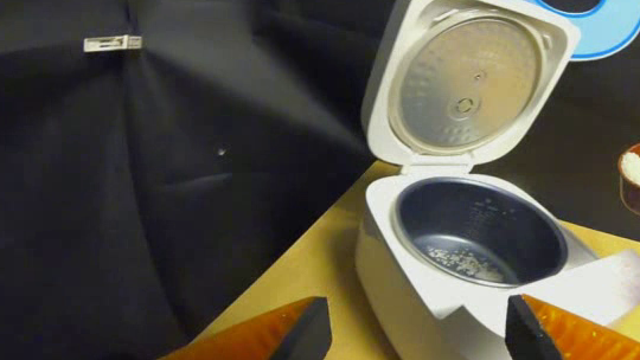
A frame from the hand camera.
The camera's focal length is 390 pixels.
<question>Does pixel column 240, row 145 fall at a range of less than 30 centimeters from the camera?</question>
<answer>Nope</answer>
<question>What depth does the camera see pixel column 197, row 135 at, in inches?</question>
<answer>About 26.8 inches</answer>
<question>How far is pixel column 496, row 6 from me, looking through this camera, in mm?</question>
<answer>About 316 millimeters</answer>
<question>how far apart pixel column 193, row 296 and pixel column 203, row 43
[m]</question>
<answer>About 0.596 meters</answer>
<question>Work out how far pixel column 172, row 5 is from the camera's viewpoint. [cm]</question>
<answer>About 53.4 centimeters</answer>
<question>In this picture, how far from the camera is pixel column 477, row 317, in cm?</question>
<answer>About 22.7 centimeters</answer>
